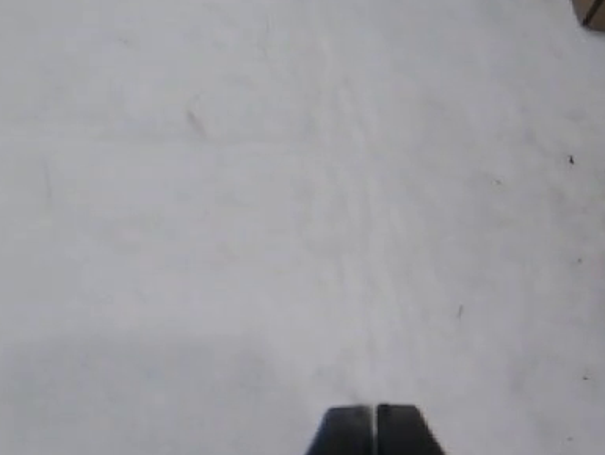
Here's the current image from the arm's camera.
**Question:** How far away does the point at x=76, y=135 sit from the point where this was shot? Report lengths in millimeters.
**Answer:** About 261 mm.

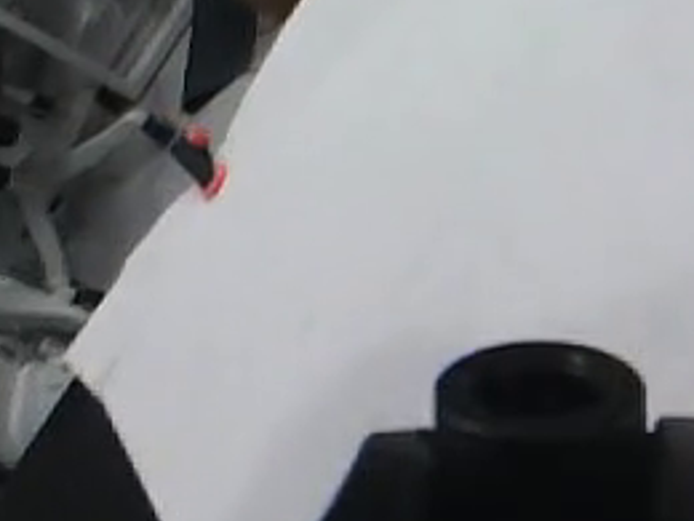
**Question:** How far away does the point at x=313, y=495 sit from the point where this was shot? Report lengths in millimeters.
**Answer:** About 486 mm.

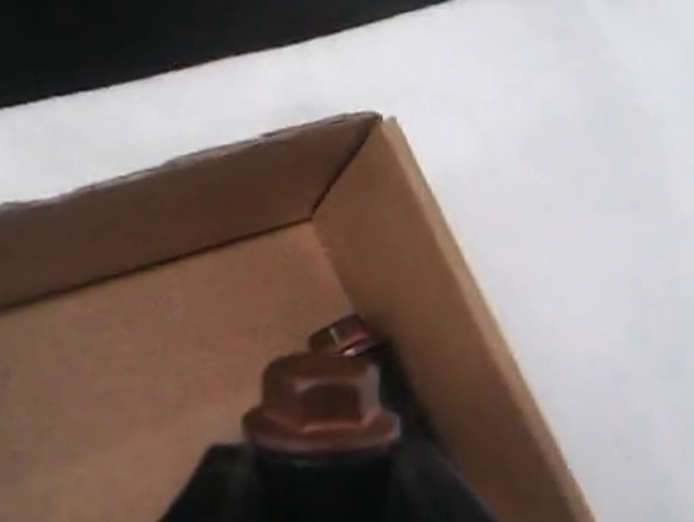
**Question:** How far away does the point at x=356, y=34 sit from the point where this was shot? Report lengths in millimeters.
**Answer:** About 248 mm.

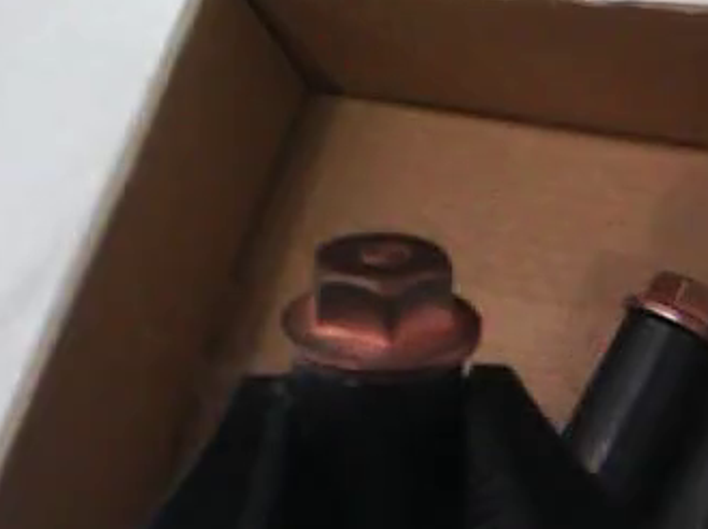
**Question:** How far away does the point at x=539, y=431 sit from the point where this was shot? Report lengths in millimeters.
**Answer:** About 110 mm.

